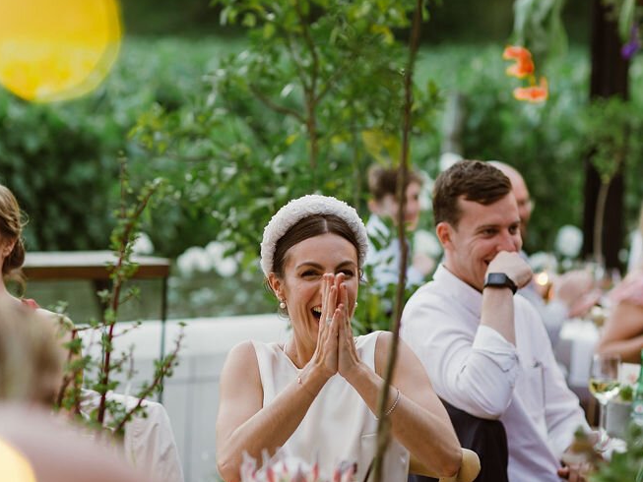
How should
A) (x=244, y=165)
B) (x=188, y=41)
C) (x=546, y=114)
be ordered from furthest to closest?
(x=188, y=41), (x=546, y=114), (x=244, y=165)

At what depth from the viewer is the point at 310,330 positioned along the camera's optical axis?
9.06 ft

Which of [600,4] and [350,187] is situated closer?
[350,187]

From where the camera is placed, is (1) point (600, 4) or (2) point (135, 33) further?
(2) point (135, 33)

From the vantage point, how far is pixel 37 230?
728 centimetres

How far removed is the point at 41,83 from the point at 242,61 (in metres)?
5.12

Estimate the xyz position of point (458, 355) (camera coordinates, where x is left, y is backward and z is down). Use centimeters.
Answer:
(-37, -319, 31)

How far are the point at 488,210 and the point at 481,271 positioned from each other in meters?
0.18

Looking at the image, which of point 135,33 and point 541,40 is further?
point 135,33

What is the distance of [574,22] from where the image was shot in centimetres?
1354

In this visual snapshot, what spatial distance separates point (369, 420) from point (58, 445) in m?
1.77

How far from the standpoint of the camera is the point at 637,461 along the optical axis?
155 cm

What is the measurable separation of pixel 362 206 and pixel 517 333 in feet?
6.79

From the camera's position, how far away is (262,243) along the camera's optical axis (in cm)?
290

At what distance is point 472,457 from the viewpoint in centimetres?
262

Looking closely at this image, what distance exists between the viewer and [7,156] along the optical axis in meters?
6.93

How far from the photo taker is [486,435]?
3.00 m

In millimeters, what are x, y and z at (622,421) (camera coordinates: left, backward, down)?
(-868, -3402, 521)

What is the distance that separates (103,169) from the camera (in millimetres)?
7405

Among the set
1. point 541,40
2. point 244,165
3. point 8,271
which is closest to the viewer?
point 8,271

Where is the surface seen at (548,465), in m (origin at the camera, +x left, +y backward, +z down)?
(-0.63, -3.28, 0.62)

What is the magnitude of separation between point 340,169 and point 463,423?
1.37 metres

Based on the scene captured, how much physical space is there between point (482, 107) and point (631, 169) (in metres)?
1.22
